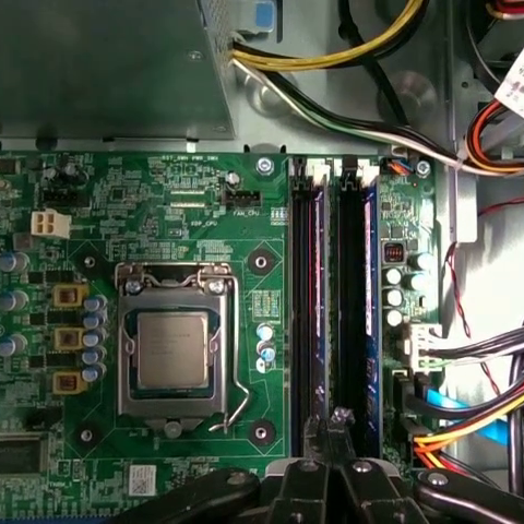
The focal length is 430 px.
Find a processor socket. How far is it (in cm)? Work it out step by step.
Pixel: (173, 338)
Edges: (173, 312), (173, 389)
Size in pixels = 389 - 312 = 77 px
True size ~ 3.2 cm
Depth = focal length * true size / size in pixels = 430 * 3.2 / 77 = 17.9 cm
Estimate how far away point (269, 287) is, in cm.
19.3
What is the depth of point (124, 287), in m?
0.188
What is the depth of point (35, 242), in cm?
18.8
